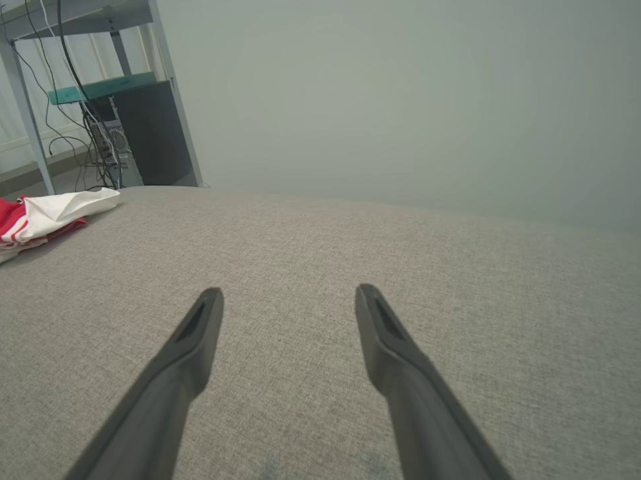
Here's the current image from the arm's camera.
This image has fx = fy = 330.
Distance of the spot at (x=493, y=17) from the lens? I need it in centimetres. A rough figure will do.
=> 51 cm
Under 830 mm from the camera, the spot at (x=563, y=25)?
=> Yes
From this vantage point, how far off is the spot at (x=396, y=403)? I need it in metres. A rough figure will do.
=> 0.07 m
